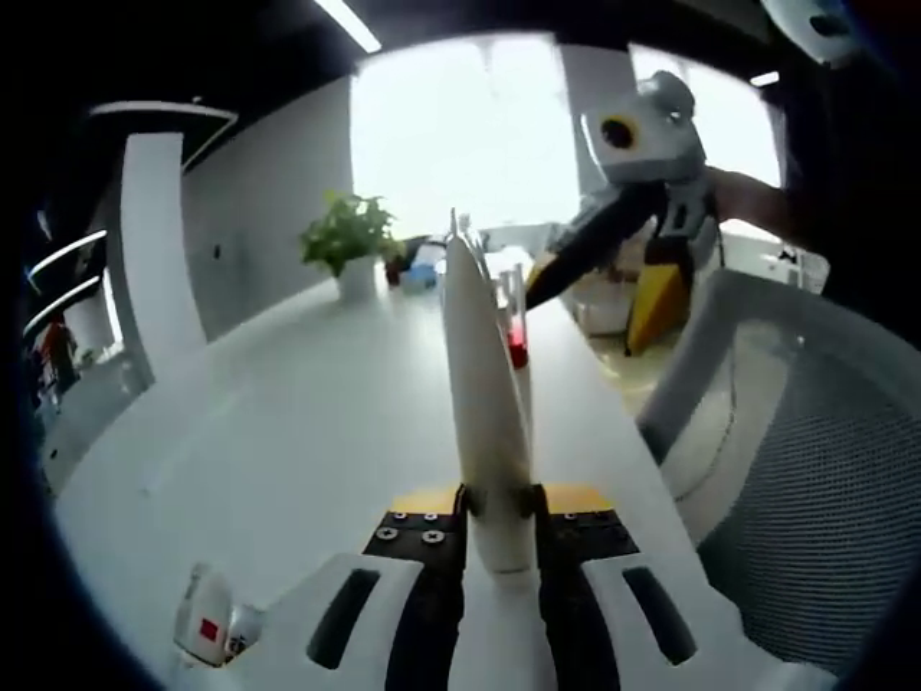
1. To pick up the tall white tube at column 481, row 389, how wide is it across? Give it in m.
Approximately 0.020 m.
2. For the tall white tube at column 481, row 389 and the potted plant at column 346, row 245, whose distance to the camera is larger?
The potted plant.
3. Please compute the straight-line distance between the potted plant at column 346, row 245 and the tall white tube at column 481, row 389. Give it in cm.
approx 92.4 cm
